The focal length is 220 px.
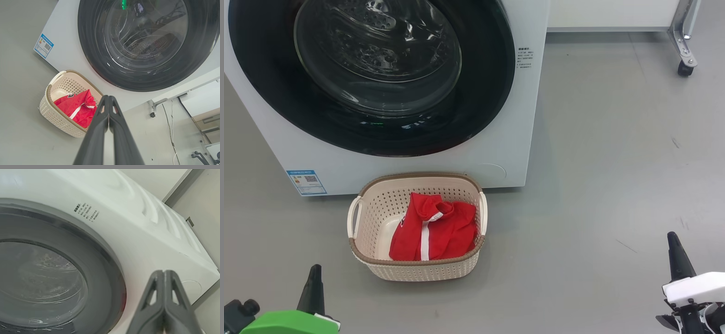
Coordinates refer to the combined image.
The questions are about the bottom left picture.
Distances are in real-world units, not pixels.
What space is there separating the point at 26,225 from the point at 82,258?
0.13 meters

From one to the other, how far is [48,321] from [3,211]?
1.218ft

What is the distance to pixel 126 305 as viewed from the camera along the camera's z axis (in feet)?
2.03

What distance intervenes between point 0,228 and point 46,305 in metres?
0.28

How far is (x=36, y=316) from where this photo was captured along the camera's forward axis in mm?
695

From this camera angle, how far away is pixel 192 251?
548 millimetres

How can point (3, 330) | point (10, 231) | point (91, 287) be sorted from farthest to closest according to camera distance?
point (3, 330) → point (91, 287) → point (10, 231)

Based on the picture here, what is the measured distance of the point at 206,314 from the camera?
2.084 ft

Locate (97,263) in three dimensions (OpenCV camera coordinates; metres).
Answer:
(-0.028, 0.026, 0.509)

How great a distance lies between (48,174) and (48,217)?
8.1 cm

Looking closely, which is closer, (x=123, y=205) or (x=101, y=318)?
(x=123, y=205)

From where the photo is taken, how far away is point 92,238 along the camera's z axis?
0.48 meters

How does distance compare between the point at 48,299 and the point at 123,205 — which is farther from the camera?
the point at 48,299

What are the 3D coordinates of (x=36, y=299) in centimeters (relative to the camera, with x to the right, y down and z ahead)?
(-20.7, 13.6, 66.4)

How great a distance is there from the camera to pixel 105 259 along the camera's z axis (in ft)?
1.62

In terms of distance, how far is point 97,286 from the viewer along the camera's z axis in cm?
56.2

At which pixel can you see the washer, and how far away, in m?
(27, 186), 0.467 m

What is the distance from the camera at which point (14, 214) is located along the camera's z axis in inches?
17.90
